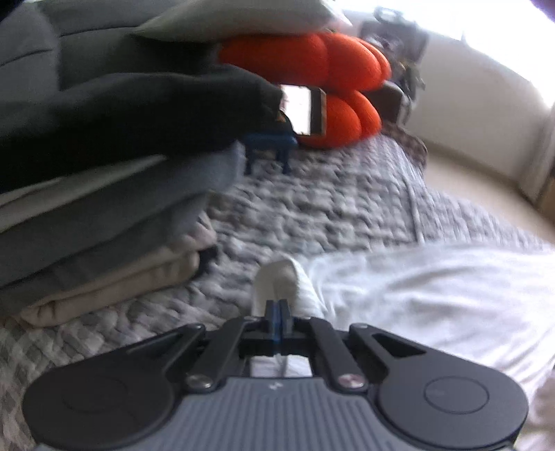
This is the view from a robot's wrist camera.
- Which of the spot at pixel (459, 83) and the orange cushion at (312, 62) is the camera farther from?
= spot at pixel (459, 83)
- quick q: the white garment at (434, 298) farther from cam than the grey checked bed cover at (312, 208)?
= No.
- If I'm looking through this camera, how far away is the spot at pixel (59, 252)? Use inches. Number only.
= 4.7
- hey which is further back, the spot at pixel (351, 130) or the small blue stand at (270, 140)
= spot at pixel (351, 130)
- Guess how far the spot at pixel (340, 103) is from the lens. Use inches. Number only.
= 16.0
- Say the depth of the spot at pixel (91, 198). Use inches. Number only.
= 4.7
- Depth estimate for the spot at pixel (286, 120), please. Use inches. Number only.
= 12.9
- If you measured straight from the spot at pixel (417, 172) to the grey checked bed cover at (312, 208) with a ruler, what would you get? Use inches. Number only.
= 18.0
